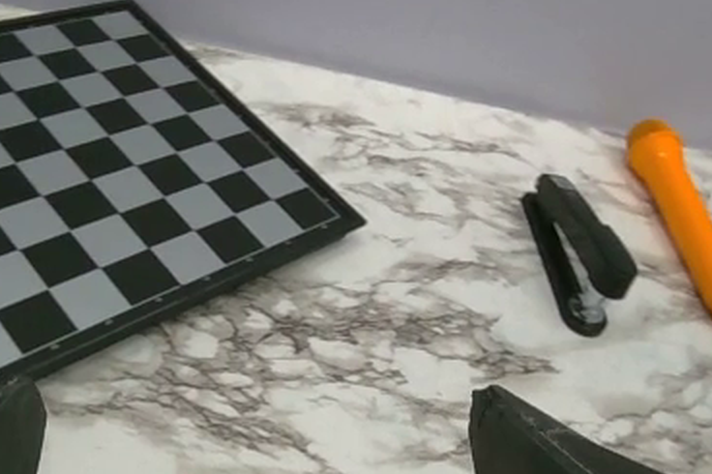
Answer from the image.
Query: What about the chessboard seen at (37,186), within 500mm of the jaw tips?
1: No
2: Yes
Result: 2
